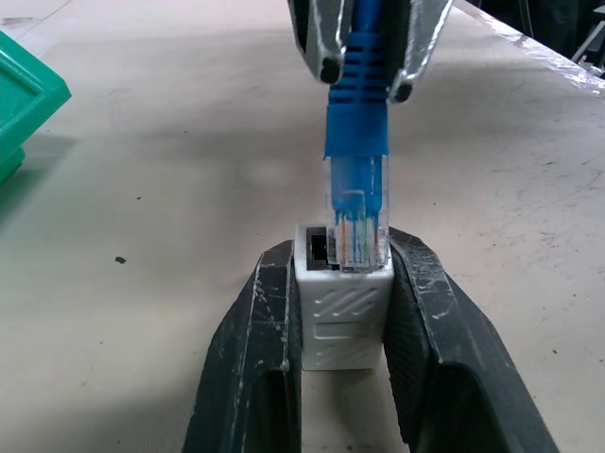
- What's the camera's distance to the white coupler at pixel (342, 315)?
[A] 0.078 m [B] 0.036 m
- A
- camera to pixel (142, 95) longer than camera to pixel (222, 286)?
[A] No [B] Yes
- B
- Let me know whether pixel (595, 89) is farther from the camera than 0.29 m.
[A] No [B] Yes
- A
- For this image, is pixel (365, 274) less than 0.093 m away from the camera?
[A] No [B] Yes
- B
- What's the spatial distance between pixel (471, 83) and the white coupler at pixel (342, 315)?
[A] 0.084 m [B] 0.406 m [C] 0.185 m [D] 0.893 m
- C
- What distance is pixel (195, 137) from the camera at?
[A] 0.166 m [B] 0.339 m [C] 0.485 m [D] 0.237 m
- A
- Need depth of pixel (471, 83) from the camera.
[A] 0.207 m [B] 0.146 m [C] 0.103 m
- A
- camera to pixel (3, 205) distance pls
[A] 0.034 m [B] 0.137 m [C] 0.069 m
- B
